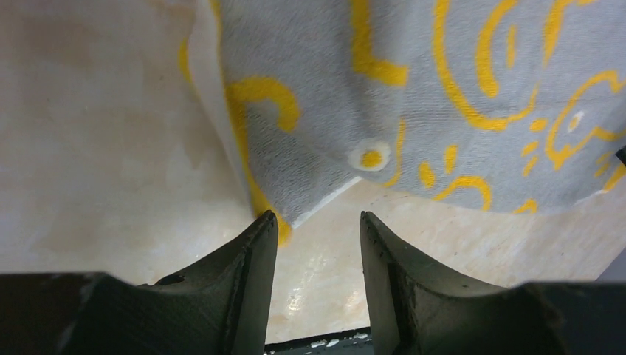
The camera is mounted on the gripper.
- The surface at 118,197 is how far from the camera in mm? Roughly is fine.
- 130 millimeters
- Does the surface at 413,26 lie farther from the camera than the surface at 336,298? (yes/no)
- no
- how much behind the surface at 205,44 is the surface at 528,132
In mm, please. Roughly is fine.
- 124 millimeters
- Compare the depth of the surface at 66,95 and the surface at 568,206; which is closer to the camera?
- the surface at 66,95
